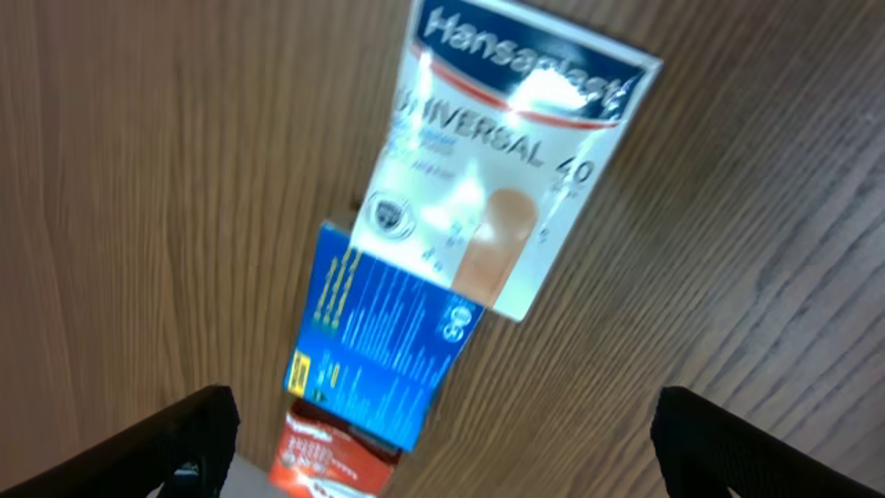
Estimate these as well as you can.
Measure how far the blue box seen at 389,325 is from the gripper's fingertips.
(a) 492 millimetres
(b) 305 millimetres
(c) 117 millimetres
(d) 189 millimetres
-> c
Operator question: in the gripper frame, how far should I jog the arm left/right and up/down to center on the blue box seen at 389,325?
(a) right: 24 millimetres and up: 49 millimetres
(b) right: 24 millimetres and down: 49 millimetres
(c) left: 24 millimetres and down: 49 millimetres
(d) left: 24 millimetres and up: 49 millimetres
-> c
